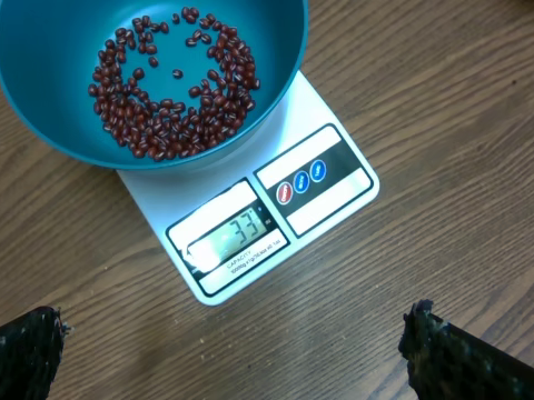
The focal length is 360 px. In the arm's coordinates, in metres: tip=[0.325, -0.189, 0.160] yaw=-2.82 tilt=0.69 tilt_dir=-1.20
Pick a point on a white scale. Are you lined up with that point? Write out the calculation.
White scale: at (235, 211)
Where the gripper would land, going straight down: (246, 303)
Error right in the image ~ -0.008 m
Error up in the image ~ 0.062 m
Image right, in the arm's axes = (cos(yaw), sin(yaw)) = (cos(-2.82), sin(-2.82)) = (-0.949, -0.316)
Image up, in the arm's axes = (-sin(yaw), cos(yaw)) = (0.316, -0.949)
Move = error right * image right + error up * image up = -0.008 * (-0.949, -0.316) + 0.062 * (0.316, -0.949) = (0.027, -0.056) m
New position = tip + move = (0.325, -0.189) + (0.027, -0.056) = (0.352, -0.245) m
Length of the move = sqrt(0.027**2 + (-0.056)**2) = 0.062 m
Lined up (within 0.02 m)? 0.062 >= 0.02, so no
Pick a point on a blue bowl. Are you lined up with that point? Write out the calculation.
Blue bowl: at (50, 33)
Where the gripper would land, going straight down: (246, 303)
Error right in the image ~ -0.120 m
Error up in the image ~ 0.162 m
Image right, in the arm's axes = (cos(yaw), sin(yaw)) = (cos(-2.82), sin(-2.82)) = (-0.949, -0.316)
Image up, in the arm's axes = (-sin(yaw), cos(yaw)) = (0.316, -0.949)
Move = error right * image right + error up * image up = -0.120 * (-0.949, -0.316) + 0.162 * (0.316, -0.949) = (0.165, -0.116) m
New position = tip + move = (0.325, -0.189) + (0.165, -0.116) = (0.490, -0.305) m
Length of the move = sqrt(0.165**2 + (-0.116)**2) = 0.202 m
Lined up (within 0.02 m)? 0.202 >= 0.02, so no
